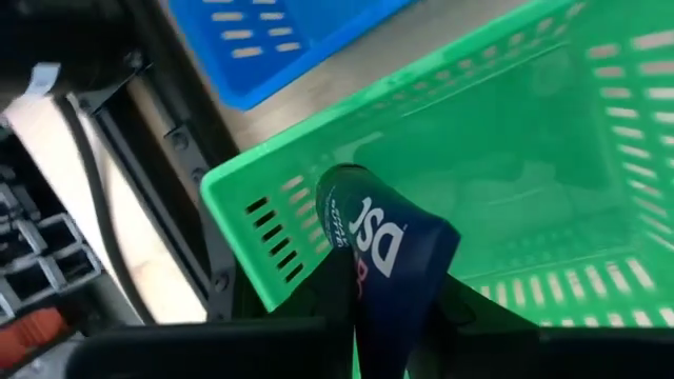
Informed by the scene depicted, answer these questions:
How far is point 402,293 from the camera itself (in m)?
0.064

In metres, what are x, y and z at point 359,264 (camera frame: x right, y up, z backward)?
(0.005, -0.016, -0.079)

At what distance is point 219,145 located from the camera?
230 millimetres

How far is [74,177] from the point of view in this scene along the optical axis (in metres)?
0.300

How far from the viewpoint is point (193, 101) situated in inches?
8.71

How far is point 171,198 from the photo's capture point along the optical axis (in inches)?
10.02

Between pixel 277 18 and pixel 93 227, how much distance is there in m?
0.273

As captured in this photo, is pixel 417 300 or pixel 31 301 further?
pixel 31 301

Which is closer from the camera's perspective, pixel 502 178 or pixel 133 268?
pixel 502 178

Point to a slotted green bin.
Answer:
[548,138]

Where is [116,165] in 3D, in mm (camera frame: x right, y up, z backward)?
(-165, 21, -250)

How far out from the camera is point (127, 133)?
242 millimetres

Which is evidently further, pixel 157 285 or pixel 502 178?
pixel 157 285

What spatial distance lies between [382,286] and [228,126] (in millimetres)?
199

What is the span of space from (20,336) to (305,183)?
147.5cm

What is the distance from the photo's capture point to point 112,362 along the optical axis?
36 millimetres

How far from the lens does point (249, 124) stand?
0.754 ft

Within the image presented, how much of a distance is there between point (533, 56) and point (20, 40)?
0.699 feet

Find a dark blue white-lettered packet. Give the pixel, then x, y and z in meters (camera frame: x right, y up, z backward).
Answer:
(381,253), at (0.009, -0.013, -0.072)
